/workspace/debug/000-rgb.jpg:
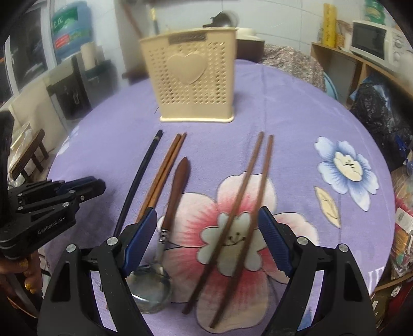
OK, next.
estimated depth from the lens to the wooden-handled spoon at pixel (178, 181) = 17 centimeters
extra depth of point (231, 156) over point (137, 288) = 12 centimeters
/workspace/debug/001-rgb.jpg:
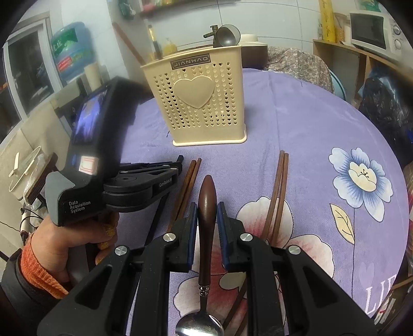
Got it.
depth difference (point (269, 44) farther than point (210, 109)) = 62 centimeters
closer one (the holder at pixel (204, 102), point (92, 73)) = the holder at pixel (204, 102)
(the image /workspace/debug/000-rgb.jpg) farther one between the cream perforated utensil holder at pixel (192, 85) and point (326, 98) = point (326, 98)
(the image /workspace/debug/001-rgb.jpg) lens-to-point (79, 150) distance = 8 centimeters
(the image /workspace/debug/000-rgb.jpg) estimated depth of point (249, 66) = 48 centimeters
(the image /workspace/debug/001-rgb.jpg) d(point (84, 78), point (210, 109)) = 89 centimeters
